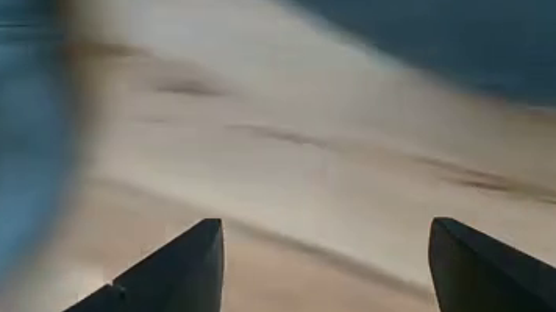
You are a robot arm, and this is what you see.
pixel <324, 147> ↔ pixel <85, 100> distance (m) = 0.104
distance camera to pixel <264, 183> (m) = 0.175
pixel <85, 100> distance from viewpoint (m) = 0.206
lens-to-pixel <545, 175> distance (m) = 0.138
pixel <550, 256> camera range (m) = 0.140
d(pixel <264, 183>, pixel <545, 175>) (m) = 0.087
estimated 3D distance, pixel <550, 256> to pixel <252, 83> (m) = 0.105
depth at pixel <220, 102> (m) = 0.178
